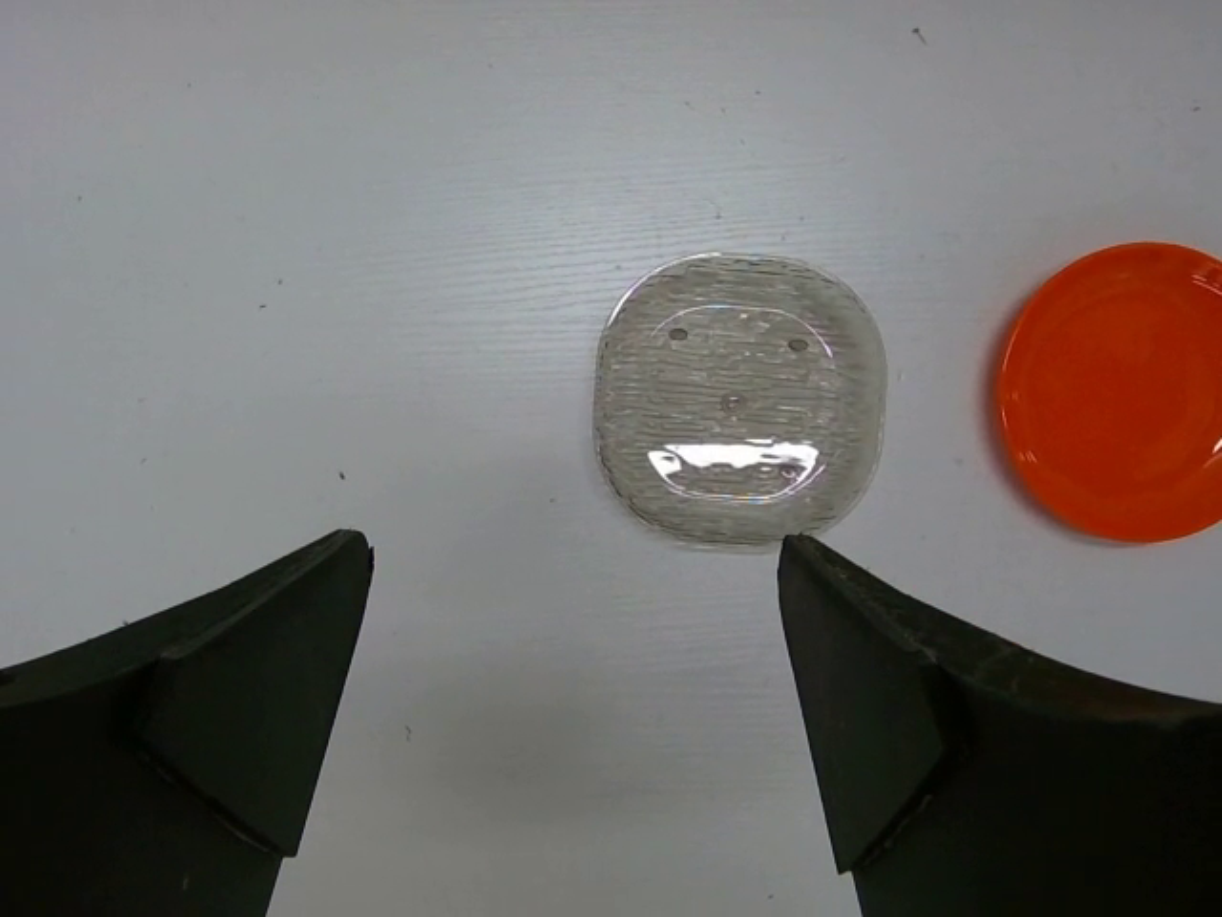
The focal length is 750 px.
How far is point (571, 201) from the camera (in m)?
0.384
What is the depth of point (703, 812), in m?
0.394
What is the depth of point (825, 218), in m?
0.385
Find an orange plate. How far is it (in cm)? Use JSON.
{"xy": [1110, 383], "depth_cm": 38.4}
